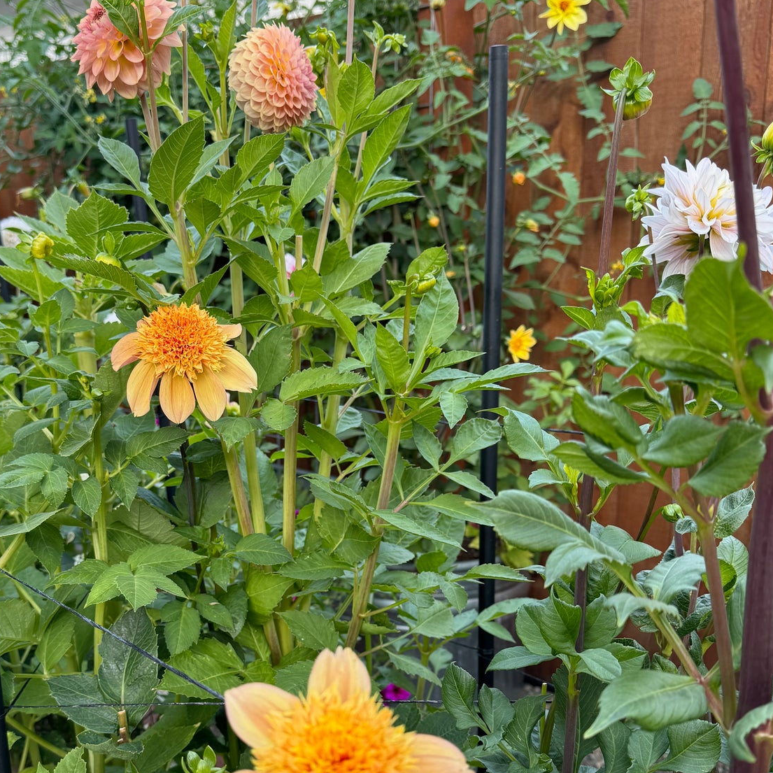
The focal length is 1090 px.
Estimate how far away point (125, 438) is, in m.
0.782
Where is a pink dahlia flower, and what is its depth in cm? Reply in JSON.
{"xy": [122, 52], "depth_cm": 73.5}
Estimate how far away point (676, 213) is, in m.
0.639
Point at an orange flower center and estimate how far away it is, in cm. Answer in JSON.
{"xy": [337, 772], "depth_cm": 45.7}
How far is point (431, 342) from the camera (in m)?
0.744
